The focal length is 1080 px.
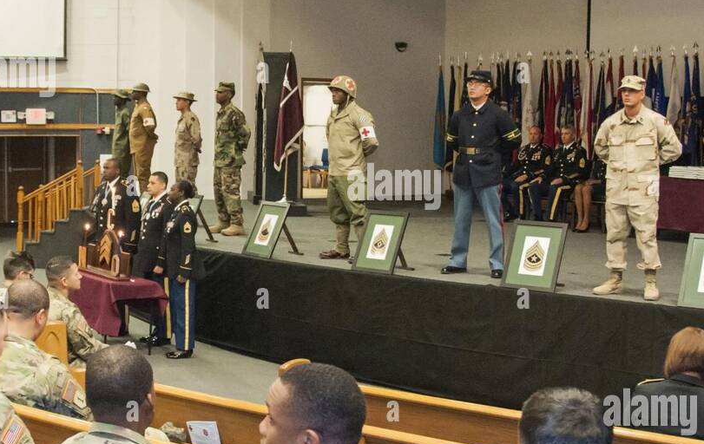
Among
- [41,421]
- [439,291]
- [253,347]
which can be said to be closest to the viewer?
[41,421]

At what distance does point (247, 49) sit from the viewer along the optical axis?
1420 centimetres

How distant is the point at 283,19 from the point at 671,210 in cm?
643

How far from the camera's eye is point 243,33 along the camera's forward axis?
46.5ft

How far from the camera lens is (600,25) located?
1357 centimetres

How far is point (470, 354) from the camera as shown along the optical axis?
24.0ft

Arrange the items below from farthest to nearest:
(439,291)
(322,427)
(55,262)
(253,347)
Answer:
(253,347) → (439,291) → (55,262) → (322,427)

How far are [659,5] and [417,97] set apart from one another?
13.5 ft

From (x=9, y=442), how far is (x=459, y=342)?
4.49 metres

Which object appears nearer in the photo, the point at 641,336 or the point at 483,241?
the point at 641,336

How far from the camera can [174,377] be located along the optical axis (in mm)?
7969

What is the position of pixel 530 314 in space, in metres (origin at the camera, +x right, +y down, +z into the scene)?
(1.17, 0.60, 7.01)

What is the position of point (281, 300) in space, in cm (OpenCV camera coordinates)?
(-56, 63, 864)

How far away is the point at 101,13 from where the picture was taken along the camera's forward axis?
1466 centimetres

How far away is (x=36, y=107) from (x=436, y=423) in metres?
11.6

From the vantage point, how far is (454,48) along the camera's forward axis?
15834 millimetres

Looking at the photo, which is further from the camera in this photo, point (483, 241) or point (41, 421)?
point (483, 241)

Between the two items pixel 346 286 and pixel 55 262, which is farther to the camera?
pixel 346 286

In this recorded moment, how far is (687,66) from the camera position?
1206 cm

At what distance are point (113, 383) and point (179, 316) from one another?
19.8 feet

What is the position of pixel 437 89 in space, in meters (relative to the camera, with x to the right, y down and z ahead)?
(1.26, -1.94, 15.74)

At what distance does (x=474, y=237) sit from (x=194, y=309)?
319cm

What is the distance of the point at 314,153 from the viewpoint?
16.0 meters
